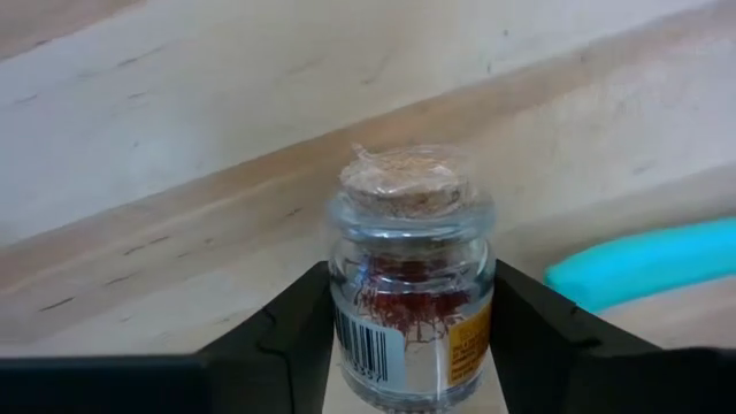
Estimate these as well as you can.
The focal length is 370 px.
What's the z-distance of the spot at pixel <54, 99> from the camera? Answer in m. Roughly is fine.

The depth is 0.10 m.

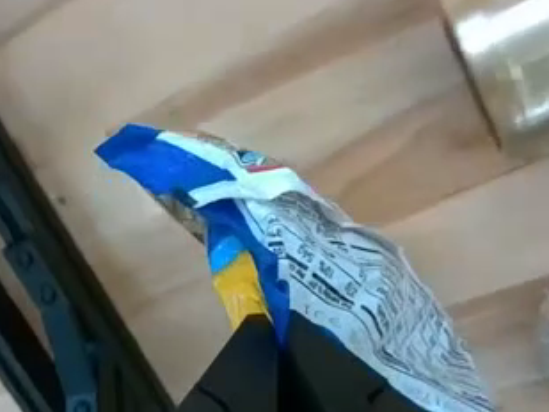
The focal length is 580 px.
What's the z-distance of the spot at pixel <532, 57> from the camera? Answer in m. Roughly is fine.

The depth is 0.16 m.

